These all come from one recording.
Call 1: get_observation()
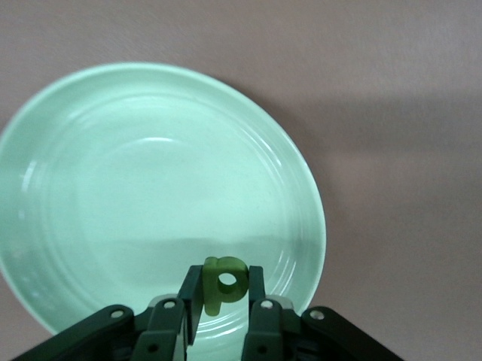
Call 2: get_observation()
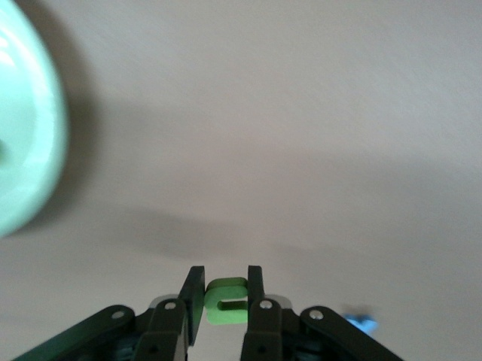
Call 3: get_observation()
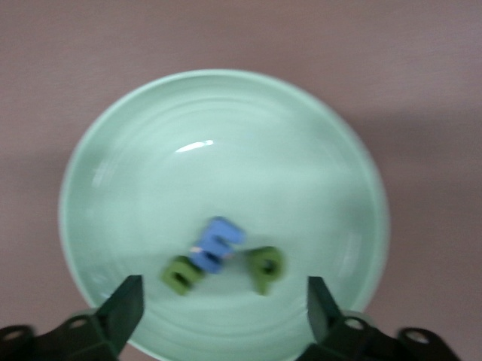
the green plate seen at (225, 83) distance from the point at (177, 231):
10.5 cm.
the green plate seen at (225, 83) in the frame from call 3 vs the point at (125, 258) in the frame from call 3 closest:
The green plate seen at (225, 83) in the frame from call 3.
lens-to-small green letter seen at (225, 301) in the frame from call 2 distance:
15.4 cm.
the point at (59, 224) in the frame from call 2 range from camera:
23.5 cm.
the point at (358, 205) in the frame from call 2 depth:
22.3 cm.
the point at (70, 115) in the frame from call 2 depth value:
21.2 cm.
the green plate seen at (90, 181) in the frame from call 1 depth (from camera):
18.5 cm.
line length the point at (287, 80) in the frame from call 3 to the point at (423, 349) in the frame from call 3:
15.1 cm.
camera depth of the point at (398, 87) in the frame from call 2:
20.0 cm.
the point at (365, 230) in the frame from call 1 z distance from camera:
18.8 cm.
